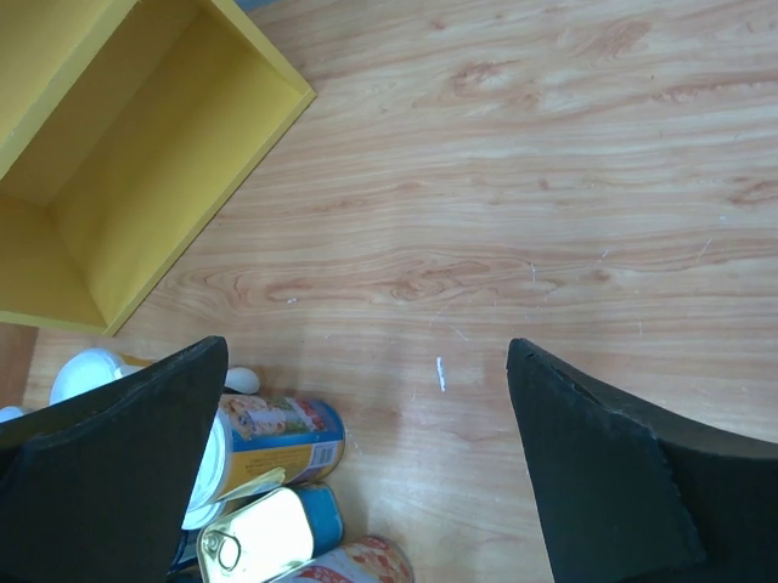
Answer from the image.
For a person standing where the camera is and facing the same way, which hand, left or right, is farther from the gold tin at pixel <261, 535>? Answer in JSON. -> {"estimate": "right"}
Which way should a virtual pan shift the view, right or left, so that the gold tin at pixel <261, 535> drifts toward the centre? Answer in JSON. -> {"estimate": "left"}
